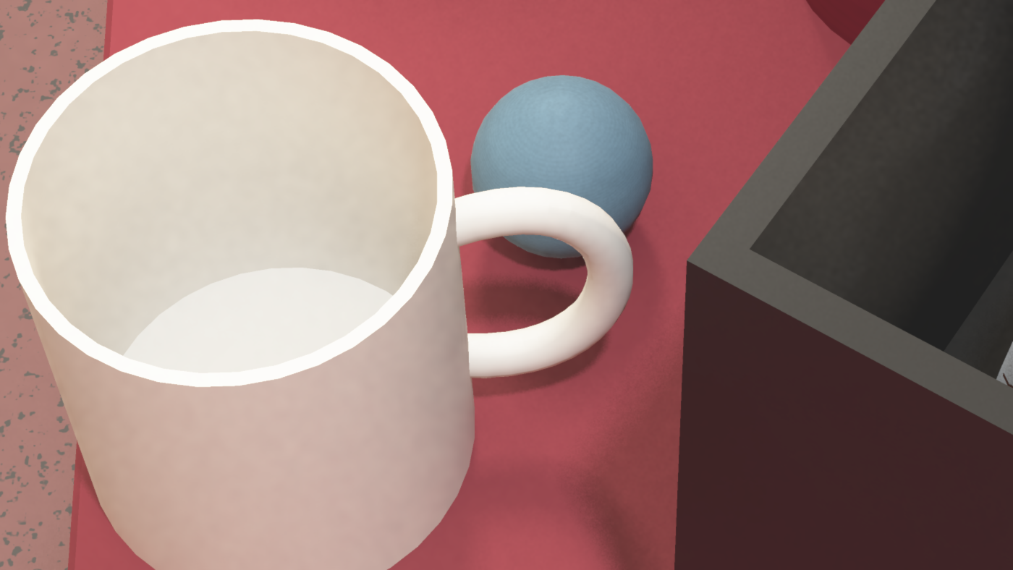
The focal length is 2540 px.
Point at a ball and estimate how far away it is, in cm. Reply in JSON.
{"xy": [565, 151], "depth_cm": 57.5}
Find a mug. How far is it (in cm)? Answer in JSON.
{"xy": [268, 260], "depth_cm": 60.2}
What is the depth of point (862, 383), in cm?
39.9
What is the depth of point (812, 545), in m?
0.451
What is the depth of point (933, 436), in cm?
39.8
